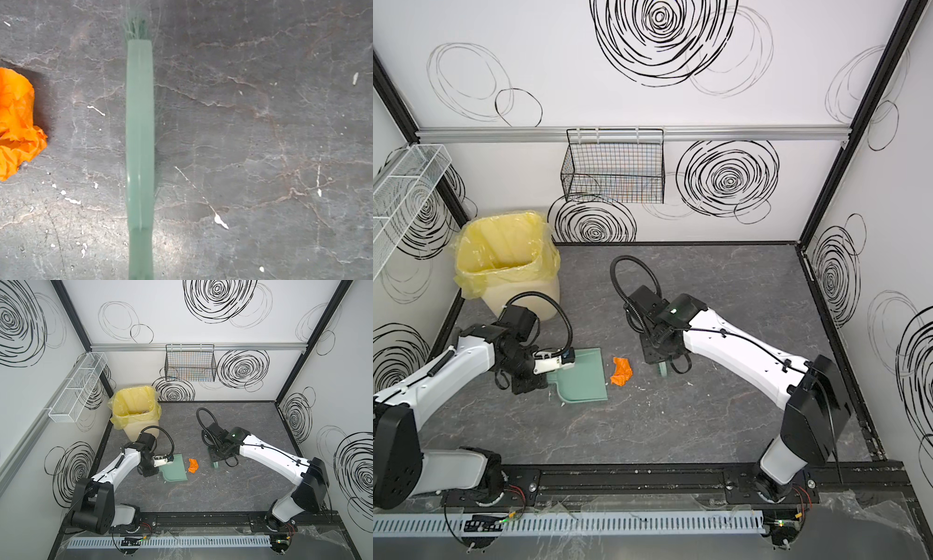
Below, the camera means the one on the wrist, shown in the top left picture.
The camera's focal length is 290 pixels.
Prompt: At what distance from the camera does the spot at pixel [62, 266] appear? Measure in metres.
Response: 0.235 metres

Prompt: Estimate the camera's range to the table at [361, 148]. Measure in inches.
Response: 10.2 inches

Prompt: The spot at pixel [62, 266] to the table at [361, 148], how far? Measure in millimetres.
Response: 265 millimetres

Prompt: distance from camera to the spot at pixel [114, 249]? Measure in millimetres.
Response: 240 millimetres

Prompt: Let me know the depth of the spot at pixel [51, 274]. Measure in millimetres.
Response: 234 millimetres

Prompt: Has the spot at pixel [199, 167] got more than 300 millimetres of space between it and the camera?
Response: no

